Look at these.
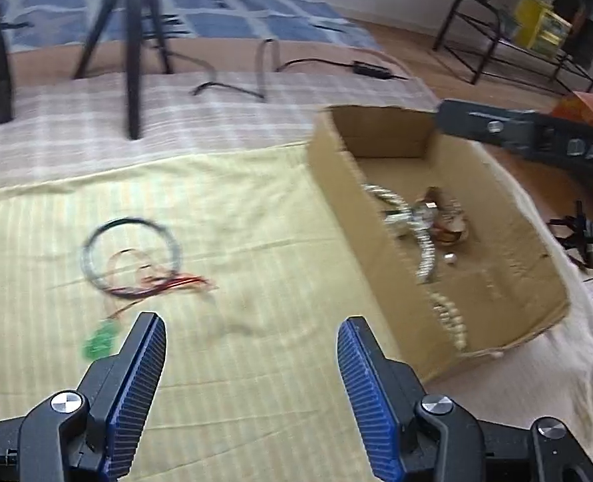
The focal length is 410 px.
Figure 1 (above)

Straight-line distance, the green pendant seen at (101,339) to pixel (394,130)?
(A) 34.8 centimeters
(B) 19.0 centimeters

(A) 34.8 centimeters

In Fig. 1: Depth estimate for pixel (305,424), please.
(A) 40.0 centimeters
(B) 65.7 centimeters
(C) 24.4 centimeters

(C) 24.4 centimeters

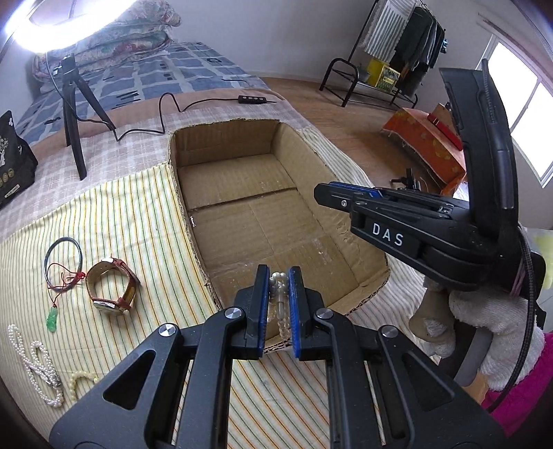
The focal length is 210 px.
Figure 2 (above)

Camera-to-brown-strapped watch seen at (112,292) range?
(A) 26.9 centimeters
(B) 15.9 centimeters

(B) 15.9 centimeters

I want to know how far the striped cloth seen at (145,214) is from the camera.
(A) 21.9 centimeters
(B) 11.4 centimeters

(A) 21.9 centimeters

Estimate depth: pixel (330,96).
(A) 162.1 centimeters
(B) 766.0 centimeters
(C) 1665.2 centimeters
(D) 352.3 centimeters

(A) 162.1 centimeters

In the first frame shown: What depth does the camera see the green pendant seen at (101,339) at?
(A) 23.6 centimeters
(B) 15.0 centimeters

(A) 23.6 centimeters

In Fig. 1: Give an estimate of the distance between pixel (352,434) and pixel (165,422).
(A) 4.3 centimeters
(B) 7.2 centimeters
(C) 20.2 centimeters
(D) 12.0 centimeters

(D) 12.0 centimeters

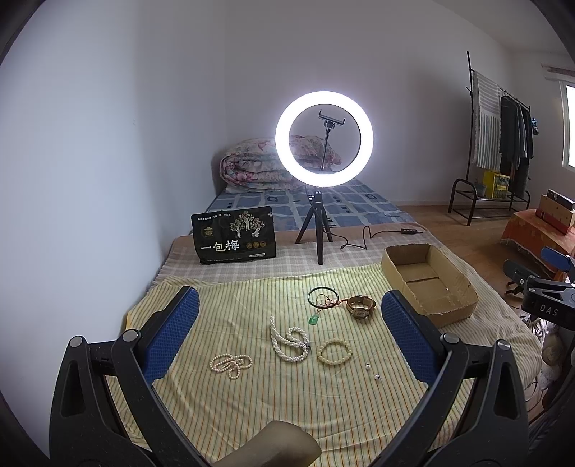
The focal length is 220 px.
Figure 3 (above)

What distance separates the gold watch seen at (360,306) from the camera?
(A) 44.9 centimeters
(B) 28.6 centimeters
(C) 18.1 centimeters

(A) 44.9 centimeters

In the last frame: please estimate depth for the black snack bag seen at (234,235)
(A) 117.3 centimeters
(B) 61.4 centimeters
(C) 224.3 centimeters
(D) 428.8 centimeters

(B) 61.4 centimeters

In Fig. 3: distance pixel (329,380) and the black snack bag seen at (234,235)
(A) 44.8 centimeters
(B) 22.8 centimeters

(A) 44.8 centimeters

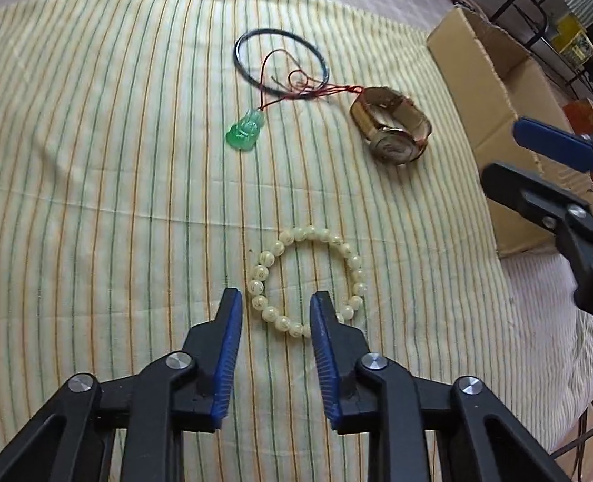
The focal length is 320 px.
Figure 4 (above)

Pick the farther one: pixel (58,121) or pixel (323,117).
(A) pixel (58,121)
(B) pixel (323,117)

(B) pixel (323,117)

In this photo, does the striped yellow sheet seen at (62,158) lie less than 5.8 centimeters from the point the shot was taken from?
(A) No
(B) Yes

(A) No

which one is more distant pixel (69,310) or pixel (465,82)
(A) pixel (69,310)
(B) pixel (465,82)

(B) pixel (465,82)

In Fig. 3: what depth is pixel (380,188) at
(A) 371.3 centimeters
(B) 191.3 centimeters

(B) 191.3 centimeters

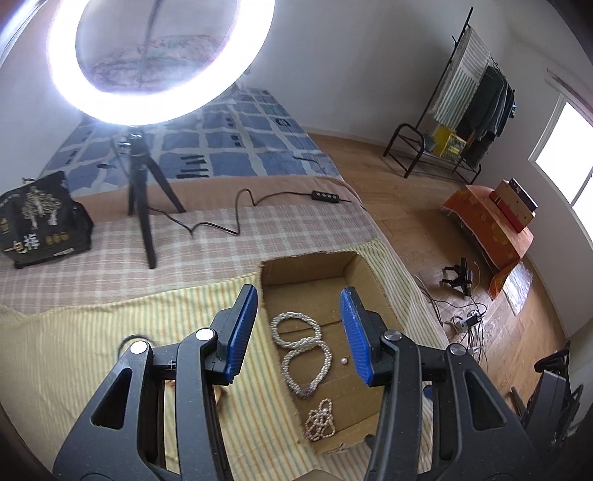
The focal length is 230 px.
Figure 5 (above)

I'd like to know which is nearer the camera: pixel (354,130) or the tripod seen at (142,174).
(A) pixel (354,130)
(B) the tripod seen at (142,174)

(B) the tripod seen at (142,174)

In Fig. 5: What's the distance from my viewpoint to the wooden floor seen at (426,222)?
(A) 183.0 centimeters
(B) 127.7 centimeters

(B) 127.7 centimeters

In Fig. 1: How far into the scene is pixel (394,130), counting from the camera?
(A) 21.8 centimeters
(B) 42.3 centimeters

(B) 42.3 centimeters

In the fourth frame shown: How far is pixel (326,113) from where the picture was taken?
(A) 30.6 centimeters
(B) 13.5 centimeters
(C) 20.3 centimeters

(C) 20.3 centimeters

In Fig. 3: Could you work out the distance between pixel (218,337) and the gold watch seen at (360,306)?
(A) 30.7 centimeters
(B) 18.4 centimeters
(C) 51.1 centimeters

(A) 30.7 centimeters

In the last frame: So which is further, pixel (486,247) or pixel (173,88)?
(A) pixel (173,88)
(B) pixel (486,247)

(B) pixel (486,247)

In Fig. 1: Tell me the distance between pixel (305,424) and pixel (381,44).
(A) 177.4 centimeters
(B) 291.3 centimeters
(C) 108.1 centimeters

(A) 177.4 centimeters

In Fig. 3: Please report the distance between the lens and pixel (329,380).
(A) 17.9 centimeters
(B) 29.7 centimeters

(B) 29.7 centimeters

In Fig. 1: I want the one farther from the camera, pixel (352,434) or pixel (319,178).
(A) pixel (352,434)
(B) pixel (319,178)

(B) pixel (319,178)

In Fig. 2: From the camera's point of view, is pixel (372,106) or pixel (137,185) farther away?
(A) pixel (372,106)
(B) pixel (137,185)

(A) pixel (372,106)

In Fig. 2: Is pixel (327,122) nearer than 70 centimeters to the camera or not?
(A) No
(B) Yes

(A) No

